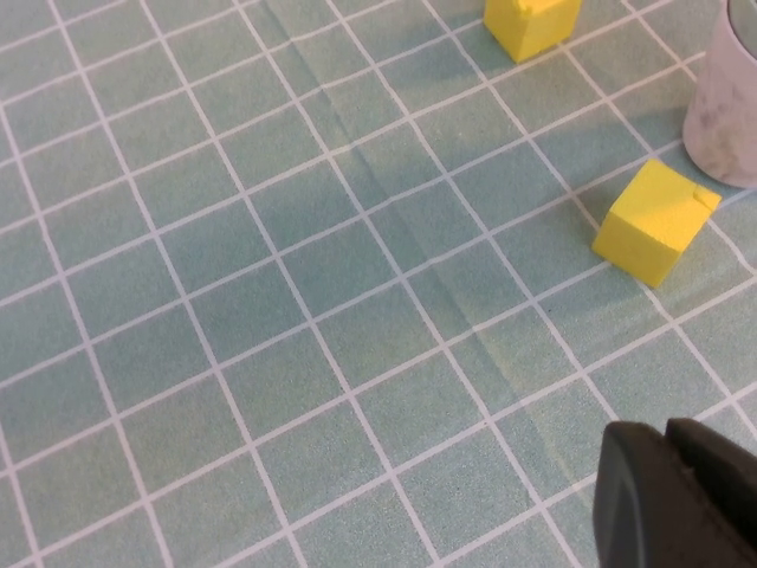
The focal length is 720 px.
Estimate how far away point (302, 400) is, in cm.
31.6
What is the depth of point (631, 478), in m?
0.097
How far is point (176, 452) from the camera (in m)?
0.308
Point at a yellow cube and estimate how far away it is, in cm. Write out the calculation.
Position in the image: (660, 212)
Edge pixels: (619, 268), (685, 178)
Span in the image = √((685 − 619)² + (268 − 178)²) = 112 px
Real span ≈ 4.8 cm
Depth = focal length × real span / span in the image = 720 × 4.8 / 112 = 30.9 cm
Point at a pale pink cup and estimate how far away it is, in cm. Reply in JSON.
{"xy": [722, 117], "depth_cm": 31.8}
